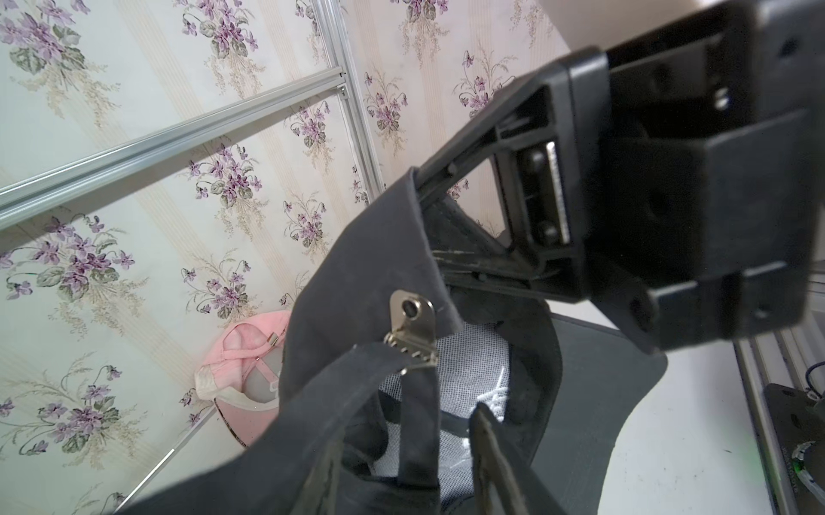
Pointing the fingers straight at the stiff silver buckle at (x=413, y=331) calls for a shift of 0.1 inches to the right and 1.2 inches up.
